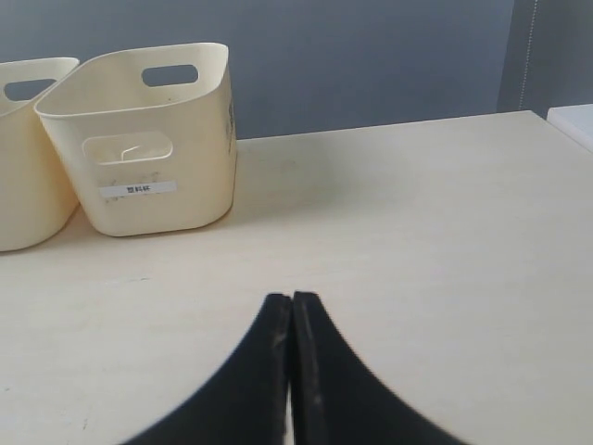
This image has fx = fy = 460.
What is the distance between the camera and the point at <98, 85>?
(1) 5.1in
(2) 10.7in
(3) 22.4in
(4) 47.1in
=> (3) 22.4in
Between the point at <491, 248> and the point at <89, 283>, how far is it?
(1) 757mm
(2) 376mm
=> (2) 376mm
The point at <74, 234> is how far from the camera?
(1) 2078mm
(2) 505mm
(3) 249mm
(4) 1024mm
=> (2) 505mm
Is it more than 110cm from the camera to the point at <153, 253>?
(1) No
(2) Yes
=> (1) No
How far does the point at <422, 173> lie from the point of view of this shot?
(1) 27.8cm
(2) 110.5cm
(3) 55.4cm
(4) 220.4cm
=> (3) 55.4cm
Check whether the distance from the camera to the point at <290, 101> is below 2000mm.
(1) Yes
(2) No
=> (1) Yes
